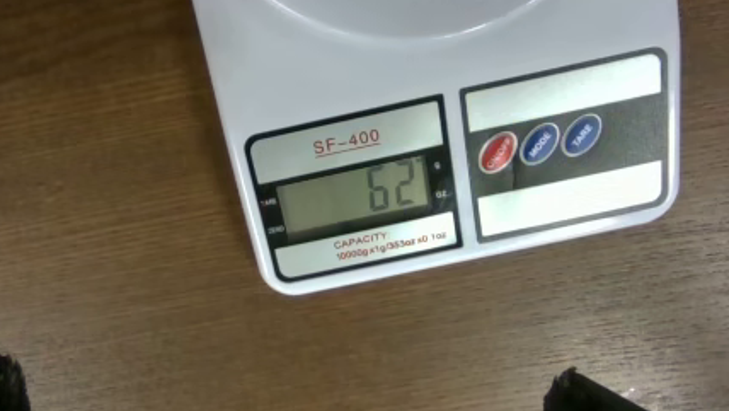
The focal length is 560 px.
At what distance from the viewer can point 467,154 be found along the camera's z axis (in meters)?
0.20

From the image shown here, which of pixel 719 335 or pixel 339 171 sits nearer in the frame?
pixel 339 171

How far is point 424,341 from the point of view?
228 millimetres

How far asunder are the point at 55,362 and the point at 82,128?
0.10m

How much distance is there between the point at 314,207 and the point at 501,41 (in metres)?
0.08

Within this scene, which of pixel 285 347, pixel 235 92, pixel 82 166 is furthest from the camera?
pixel 285 347

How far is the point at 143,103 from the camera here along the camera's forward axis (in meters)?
0.20

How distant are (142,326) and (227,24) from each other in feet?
0.41

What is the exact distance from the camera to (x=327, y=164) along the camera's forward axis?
0.624 feet

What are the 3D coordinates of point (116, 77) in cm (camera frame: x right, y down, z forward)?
(-9.2, -4.8, 19.7)

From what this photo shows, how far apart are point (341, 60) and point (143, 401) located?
16.0 centimetres

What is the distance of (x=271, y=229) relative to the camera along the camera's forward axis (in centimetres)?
19.5

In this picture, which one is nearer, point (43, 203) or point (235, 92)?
point (235, 92)

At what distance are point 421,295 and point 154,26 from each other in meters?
0.14

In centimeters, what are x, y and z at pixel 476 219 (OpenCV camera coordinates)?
(3.9, 0.5, 20.3)

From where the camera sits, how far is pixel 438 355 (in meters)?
0.23

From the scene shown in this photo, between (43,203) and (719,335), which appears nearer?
(43,203)

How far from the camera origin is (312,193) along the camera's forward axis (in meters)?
0.19

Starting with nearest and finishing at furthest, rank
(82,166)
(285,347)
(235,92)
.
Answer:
(235,92) < (82,166) < (285,347)

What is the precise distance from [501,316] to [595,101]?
0.292 ft

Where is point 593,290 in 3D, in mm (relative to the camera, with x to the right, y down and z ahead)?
(90, 34, 231)

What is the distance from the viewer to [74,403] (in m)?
0.22

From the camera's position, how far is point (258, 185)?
0.19 metres
